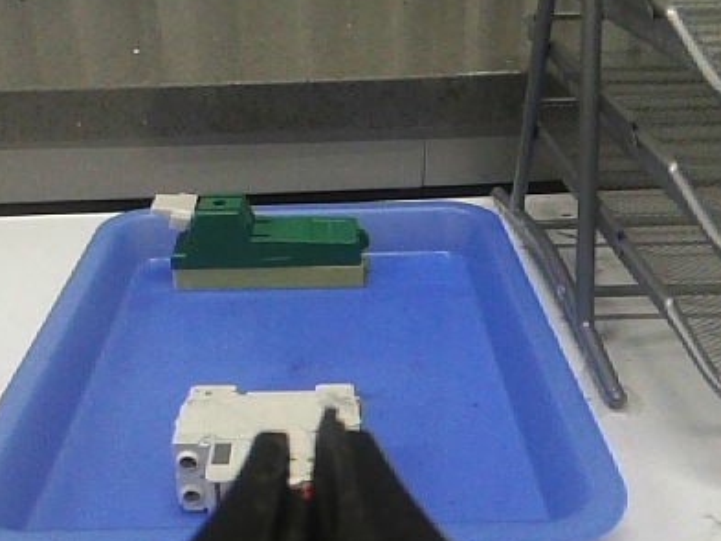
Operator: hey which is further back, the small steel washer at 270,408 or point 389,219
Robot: Not in the image
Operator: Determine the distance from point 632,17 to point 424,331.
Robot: Around 19.2 centimeters
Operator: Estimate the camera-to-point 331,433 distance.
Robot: Around 11.8 centimeters
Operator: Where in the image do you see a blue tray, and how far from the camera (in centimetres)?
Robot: 98,389, 45.4 centimeters
